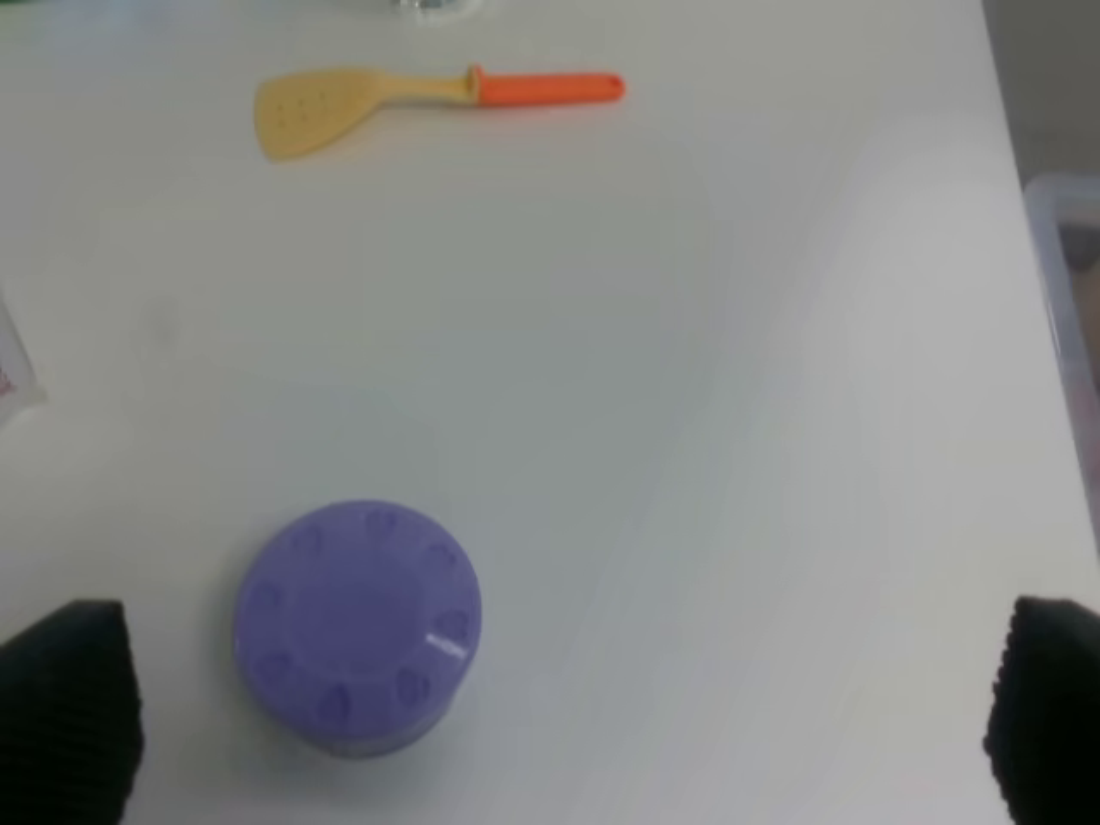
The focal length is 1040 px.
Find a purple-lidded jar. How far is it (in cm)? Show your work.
Location: (358, 628)
Endpoints: (298, 733), (414, 510)
Apparent span = √((414 - 298)² + (733 - 510)²) = 251 px
Actual span ≈ 7.7 cm
Depth = focal length × actual span / apparent span = 1040 × 7.7 / 251 = 31.9 cm
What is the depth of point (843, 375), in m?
0.460
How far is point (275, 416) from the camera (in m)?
0.417
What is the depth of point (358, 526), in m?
0.341
